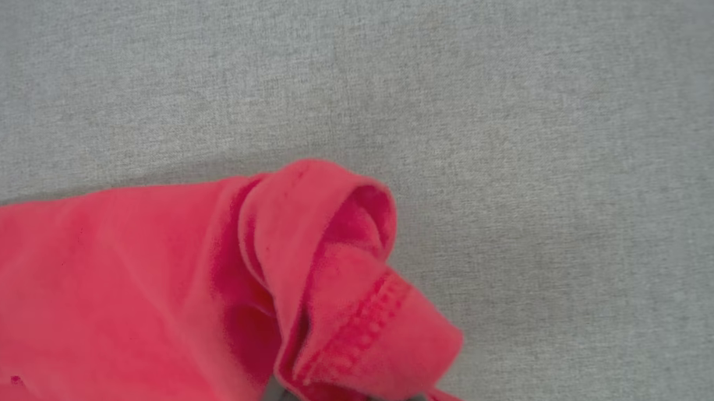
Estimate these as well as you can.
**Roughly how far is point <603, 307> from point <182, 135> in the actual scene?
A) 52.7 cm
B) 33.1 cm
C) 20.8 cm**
C) 20.8 cm

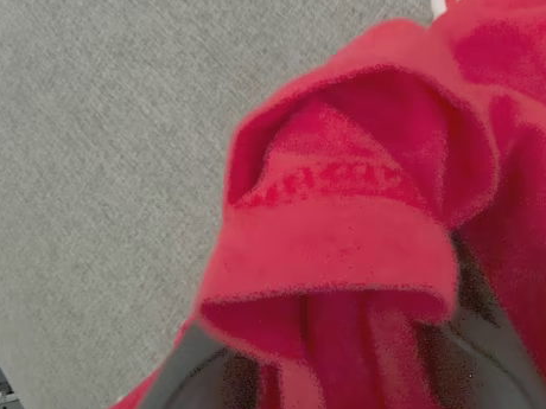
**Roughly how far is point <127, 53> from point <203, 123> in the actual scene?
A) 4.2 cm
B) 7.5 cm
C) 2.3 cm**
A) 4.2 cm

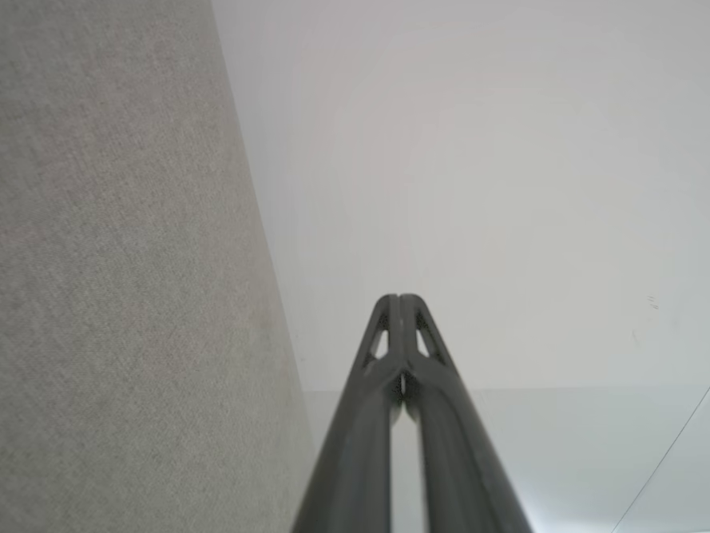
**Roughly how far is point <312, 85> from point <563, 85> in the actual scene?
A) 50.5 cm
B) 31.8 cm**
B) 31.8 cm

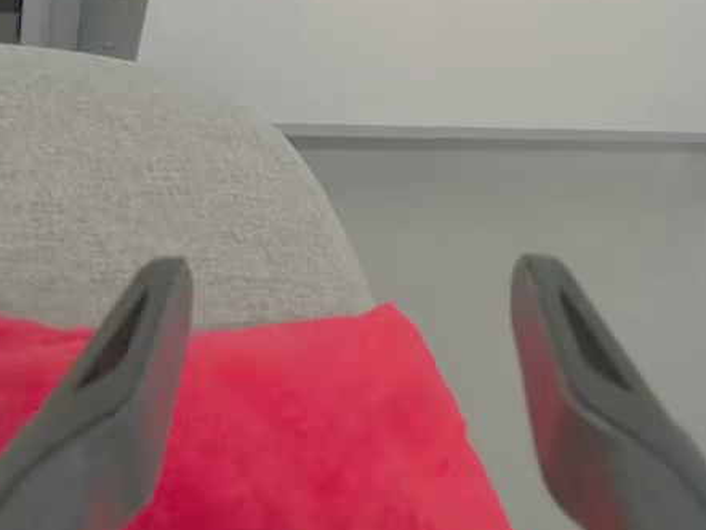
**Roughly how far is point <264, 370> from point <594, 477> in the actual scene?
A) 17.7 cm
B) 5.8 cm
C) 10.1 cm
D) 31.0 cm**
A) 17.7 cm

